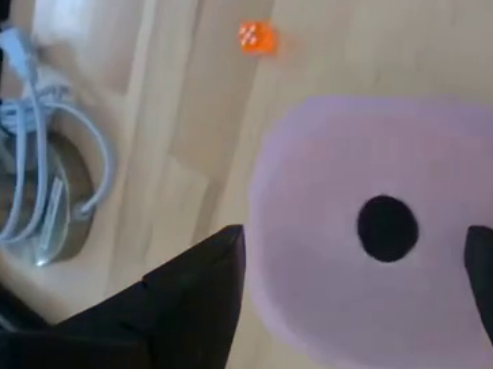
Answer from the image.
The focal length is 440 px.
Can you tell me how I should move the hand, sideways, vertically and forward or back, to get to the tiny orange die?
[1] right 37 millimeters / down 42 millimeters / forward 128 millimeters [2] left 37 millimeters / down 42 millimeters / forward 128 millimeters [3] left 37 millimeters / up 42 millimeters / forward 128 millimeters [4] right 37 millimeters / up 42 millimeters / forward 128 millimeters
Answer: 3
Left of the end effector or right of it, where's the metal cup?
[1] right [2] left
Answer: 2
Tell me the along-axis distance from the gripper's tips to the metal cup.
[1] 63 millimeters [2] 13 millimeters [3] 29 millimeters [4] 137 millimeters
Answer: 4
